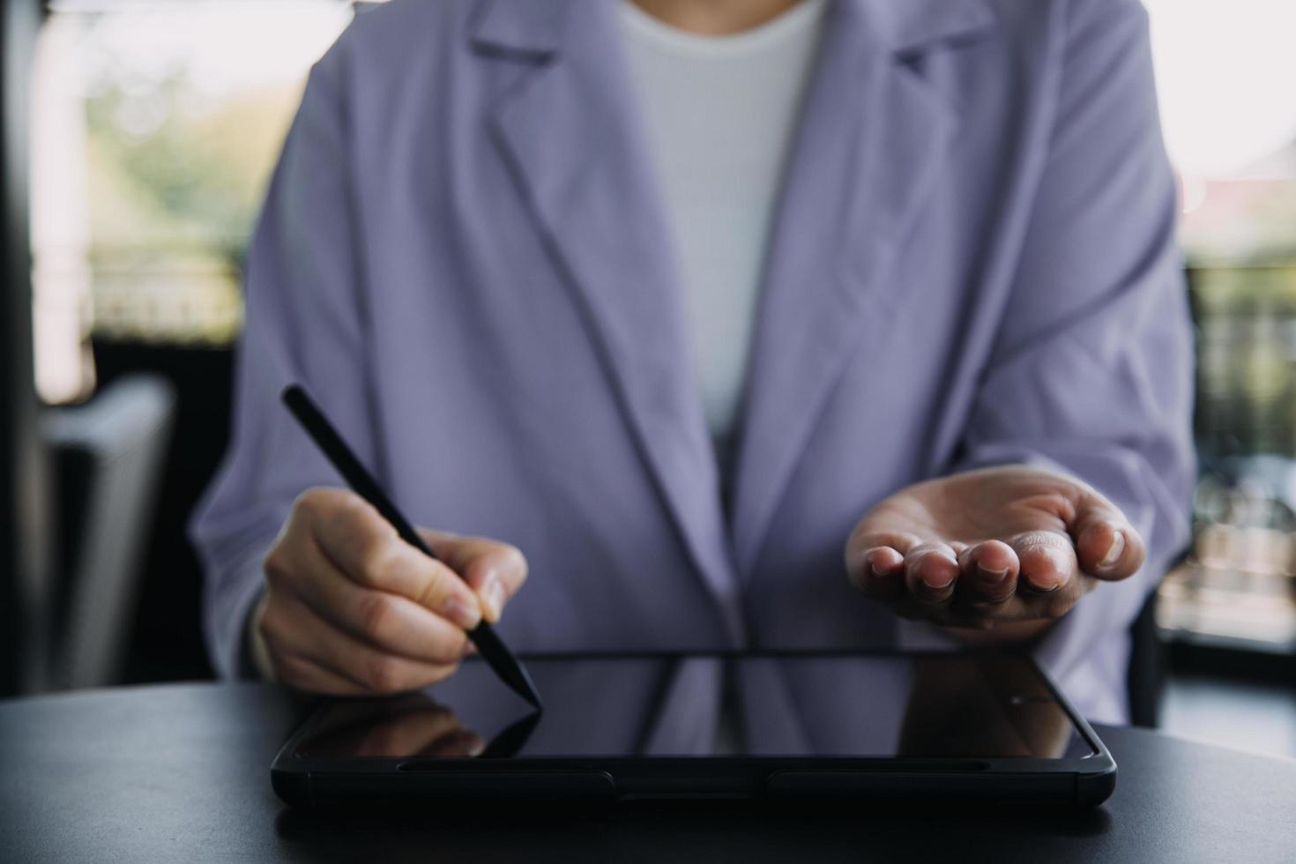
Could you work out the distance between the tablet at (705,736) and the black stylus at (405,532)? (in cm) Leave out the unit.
13.7
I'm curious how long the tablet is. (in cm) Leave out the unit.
23.4
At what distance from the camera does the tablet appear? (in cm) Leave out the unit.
53.0
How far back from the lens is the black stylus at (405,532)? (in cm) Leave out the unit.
60.9
